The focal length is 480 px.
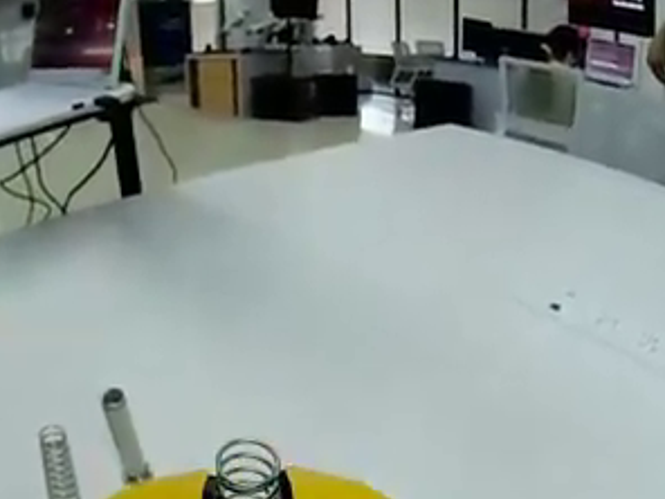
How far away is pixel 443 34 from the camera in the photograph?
17.501ft

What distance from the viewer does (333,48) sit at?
5.20 m

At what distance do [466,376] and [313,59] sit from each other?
5.30 meters

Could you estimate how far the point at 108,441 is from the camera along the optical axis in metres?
0.23

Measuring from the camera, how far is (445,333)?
33.9 centimetres

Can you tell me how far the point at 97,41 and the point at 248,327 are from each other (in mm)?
348

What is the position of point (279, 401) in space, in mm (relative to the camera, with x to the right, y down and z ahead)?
(-29, 89, 269)

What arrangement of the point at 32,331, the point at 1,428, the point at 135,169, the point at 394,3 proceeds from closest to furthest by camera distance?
the point at 1,428
the point at 32,331
the point at 135,169
the point at 394,3

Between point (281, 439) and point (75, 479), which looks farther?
point (281, 439)

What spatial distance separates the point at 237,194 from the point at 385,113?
16.007ft

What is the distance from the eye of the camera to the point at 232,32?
5.12m

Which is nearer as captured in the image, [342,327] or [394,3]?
[342,327]

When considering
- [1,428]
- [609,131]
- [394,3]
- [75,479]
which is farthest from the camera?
[394,3]

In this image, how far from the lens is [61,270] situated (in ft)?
1.31

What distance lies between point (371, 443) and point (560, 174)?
68.4 cm

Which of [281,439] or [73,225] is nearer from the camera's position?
[281,439]

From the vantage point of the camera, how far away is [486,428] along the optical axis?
0.835 ft

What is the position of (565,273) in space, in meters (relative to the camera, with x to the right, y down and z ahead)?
(0.233, 0.021, 0.433)

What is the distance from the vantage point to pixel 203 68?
4.80 m

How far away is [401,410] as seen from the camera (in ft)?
0.88

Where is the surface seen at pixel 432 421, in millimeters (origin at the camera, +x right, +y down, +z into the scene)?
(61, 97, 259)

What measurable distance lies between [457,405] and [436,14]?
19.721ft

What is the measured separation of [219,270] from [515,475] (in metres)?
0.29
